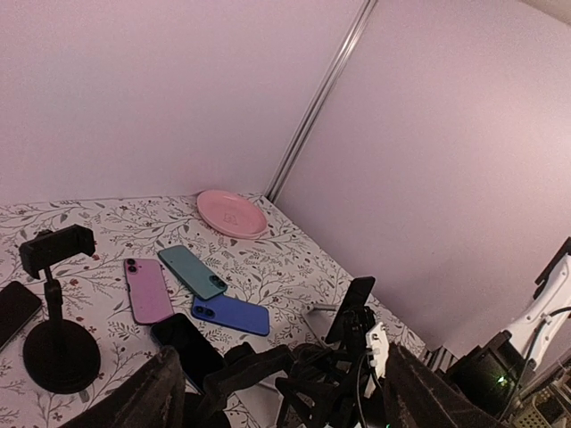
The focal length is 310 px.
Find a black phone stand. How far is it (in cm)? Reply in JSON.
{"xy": [62, 357], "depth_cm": 29.1}
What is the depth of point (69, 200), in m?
0.554
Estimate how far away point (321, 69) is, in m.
0.854
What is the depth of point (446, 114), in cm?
68.1
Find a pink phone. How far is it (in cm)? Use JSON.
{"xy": [152, 307], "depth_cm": 45.0}
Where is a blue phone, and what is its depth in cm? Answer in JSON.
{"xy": [225, 311], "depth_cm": 51.9}
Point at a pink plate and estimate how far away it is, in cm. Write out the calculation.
Pixel: (225, 209)
Opposite edges: (197, 198), (263, 231)
Size in pixels = √((263 - 197)² + (231 - 198)²) = 74 px
Real size ≈ 19.4 cm
Distance from the camera = focal length × real size / size in pixels = 310 × 19.4 / 74 = 81.3 cm
